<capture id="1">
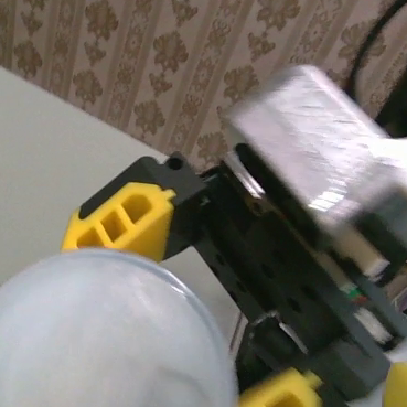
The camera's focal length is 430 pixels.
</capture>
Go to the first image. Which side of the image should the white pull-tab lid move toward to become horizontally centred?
right
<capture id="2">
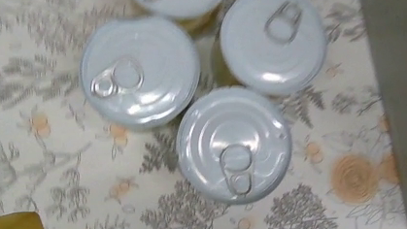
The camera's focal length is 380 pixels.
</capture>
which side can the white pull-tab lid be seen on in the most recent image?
right
